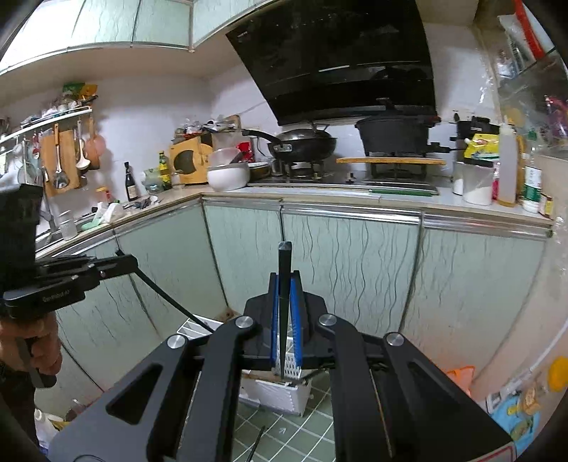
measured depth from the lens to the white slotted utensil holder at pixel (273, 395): 281 millimetres
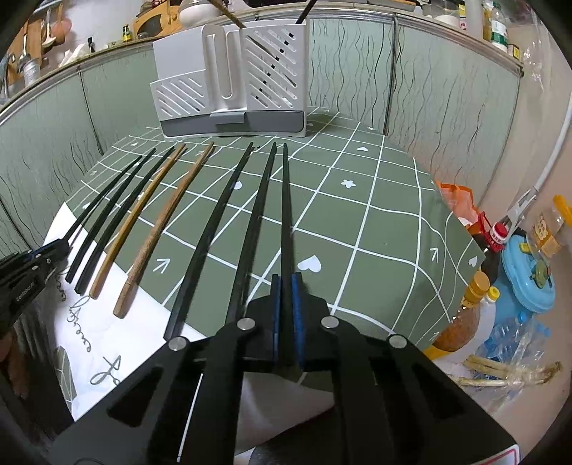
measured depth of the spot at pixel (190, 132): 305 millimetres
